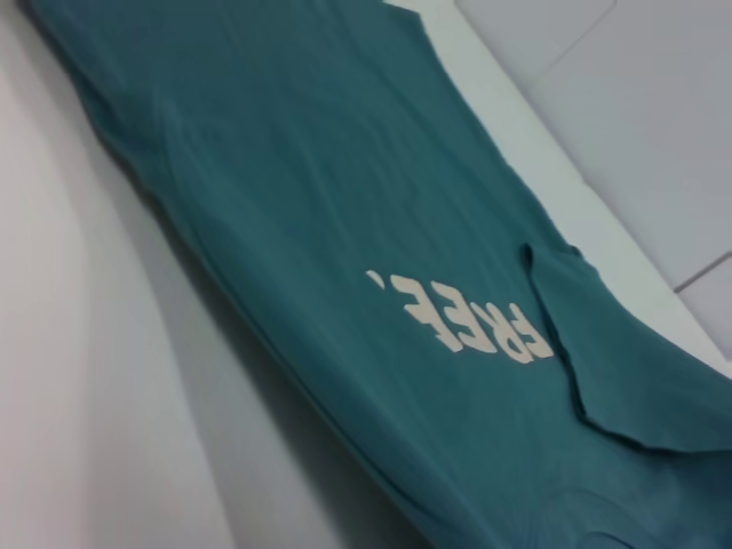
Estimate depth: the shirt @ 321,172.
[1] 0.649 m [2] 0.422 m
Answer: [2] 0.422 m
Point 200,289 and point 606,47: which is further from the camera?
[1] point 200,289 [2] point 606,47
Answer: [2] point 606,47
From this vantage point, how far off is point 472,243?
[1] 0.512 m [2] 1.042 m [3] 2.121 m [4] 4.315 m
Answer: [1] 0.512 m
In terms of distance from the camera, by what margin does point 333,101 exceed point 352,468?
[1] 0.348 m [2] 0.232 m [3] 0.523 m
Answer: [2] 0.232 m
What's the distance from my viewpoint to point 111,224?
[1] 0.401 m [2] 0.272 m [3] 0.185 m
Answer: [2] 0.272 m
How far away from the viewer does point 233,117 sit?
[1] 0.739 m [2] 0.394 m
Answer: [2] 0.394 m
